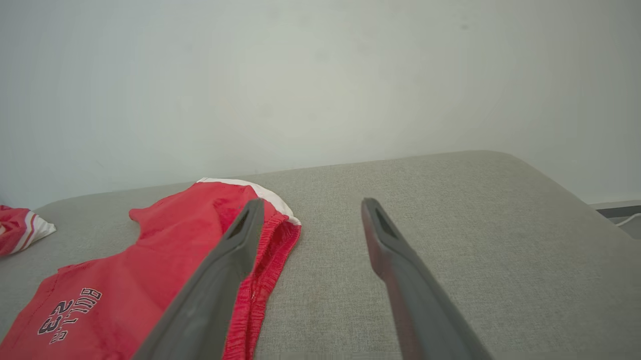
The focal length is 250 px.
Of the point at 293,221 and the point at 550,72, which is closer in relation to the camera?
the point at 293,221

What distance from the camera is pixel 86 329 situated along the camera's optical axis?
21.0 centimetres

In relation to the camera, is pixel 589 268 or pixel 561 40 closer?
pixel 589 268

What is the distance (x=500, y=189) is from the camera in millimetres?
333

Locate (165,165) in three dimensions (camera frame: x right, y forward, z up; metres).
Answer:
(-0.414, 0.659, 0.034)

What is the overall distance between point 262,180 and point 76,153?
0.61 meters

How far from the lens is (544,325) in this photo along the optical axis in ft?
0.59

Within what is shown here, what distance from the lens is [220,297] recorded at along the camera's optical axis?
2.66 inches

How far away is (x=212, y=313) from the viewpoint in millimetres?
63

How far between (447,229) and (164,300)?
29.6cm

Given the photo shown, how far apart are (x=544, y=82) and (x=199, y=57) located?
72.7 centimetres

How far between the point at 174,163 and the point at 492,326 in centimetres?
71.9

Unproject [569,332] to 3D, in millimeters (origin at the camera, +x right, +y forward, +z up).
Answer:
(188, 172, -116)

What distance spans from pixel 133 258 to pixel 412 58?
0.57m

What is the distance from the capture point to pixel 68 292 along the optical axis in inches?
10.24

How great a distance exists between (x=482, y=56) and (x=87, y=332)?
2.334ft

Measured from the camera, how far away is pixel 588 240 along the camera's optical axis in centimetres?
24.1

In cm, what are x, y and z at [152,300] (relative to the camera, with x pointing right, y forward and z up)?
(-15.1, 21.9, -11.1)

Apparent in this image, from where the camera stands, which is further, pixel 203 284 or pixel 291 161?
pixel 291 161

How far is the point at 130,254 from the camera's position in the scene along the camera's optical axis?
0.949 ft

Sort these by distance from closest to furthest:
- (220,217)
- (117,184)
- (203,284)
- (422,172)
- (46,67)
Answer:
(203,284)
(220,217)
(422,172)
(46,67)
(117,184)

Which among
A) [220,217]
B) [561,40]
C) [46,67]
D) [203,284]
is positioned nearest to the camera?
[203,284]

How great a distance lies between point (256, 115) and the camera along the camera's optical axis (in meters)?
0.57
